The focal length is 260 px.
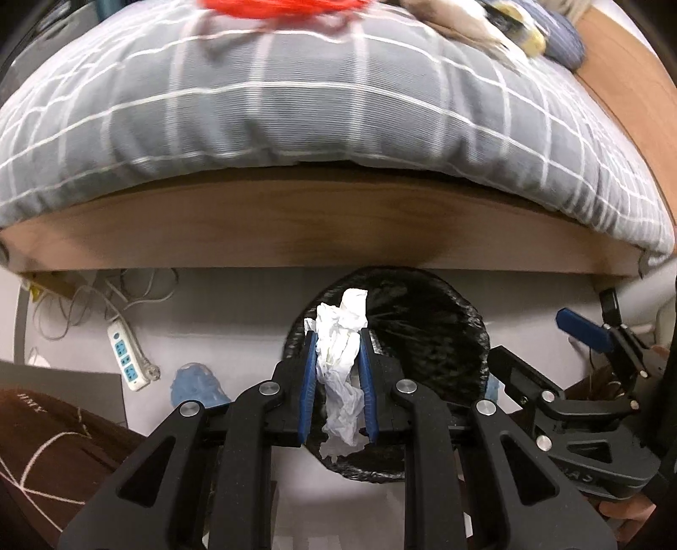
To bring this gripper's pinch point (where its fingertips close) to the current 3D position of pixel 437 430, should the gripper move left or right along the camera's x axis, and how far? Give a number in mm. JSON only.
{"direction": "right", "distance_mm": 27}

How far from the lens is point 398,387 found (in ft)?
0.246

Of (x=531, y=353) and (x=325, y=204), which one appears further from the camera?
(x=531, y=353)

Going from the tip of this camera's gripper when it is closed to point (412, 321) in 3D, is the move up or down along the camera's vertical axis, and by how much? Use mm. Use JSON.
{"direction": "down", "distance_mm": 37}

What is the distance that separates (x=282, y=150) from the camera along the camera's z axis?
0.116 meters

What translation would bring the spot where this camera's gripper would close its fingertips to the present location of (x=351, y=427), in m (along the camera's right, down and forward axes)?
(0.007, 0.027, -0.035)

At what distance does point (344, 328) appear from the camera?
11.7cm

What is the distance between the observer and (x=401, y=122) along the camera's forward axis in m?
0.111

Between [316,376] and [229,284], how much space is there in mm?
517

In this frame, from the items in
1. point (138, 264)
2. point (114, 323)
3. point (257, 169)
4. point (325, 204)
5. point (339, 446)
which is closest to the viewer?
point (339, 446)

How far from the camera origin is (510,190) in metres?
0.151

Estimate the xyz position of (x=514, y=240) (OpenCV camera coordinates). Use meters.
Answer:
(0.221, -0.047, 0.266)

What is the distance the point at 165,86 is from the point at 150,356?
0.598m

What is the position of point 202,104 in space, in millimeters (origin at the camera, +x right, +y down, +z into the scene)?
(-65, -85, 93)

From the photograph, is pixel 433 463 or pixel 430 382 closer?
pixel 433 463

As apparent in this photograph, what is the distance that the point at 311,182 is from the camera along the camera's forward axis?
17.3 centimetres

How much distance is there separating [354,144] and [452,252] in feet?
0.762

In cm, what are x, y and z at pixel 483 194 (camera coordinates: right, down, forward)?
(12.6, -7.1, 19.0)

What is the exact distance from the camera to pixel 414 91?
0.102 meters

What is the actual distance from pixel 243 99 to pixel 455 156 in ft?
0.388

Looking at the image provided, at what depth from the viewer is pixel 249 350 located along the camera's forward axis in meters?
0.520

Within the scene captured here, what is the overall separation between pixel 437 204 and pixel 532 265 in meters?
0.294

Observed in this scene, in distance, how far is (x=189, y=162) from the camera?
0.380 ft

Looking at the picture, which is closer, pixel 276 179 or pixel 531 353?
pixel 276 179

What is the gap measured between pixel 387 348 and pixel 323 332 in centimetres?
45.1

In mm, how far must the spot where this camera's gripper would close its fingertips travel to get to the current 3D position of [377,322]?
354

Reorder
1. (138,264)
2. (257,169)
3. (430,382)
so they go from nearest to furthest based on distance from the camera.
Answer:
(257,169)
(138,264)
(430,382)
